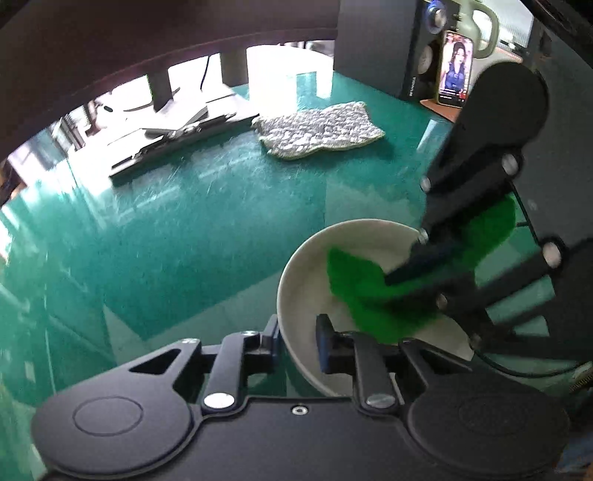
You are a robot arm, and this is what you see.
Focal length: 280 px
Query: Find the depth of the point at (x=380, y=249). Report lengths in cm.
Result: about 17cm
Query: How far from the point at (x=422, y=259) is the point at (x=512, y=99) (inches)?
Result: about 4in
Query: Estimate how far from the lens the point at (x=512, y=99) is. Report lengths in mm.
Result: about 73mm
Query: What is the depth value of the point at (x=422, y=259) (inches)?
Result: about 5in
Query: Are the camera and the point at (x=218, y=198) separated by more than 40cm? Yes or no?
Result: no
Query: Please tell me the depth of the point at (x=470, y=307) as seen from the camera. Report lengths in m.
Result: about 0.10m
